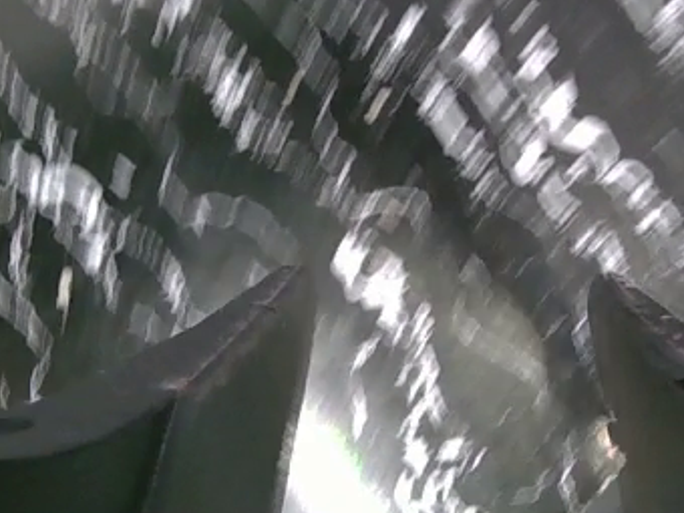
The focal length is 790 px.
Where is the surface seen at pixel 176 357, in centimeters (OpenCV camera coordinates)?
(-2.1, 1.3, 10.5)

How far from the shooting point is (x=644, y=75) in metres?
0.507

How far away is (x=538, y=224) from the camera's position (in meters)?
0.462

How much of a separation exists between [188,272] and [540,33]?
0.266 metres

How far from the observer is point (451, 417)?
42.7cm

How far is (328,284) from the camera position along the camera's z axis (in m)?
0.420

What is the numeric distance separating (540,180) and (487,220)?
0.046 metres

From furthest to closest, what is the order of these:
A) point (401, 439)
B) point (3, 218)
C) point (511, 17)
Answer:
1. point (511, 17)
2. point (401, 439)
3. point (3, 218)

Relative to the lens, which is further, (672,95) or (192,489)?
(672,95)

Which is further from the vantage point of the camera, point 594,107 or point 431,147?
point 594,107

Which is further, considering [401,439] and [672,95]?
[672,95]

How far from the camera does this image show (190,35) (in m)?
0.422

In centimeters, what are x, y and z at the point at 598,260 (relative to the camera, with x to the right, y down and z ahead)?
(15.9, 0.3, 47.0)

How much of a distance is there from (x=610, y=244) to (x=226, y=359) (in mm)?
415

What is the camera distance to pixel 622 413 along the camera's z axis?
12.2cm

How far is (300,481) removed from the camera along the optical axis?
400 mm

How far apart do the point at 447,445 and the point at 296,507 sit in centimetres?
8.4

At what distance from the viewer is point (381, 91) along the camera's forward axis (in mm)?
448

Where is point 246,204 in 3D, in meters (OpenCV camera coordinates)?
(-0.048, -0.028, 0.415)

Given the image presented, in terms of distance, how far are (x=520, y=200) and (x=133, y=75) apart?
0.225 meters

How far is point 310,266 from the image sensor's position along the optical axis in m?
0.419

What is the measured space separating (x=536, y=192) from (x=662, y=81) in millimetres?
139

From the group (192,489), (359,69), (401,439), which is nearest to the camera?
(192,489)
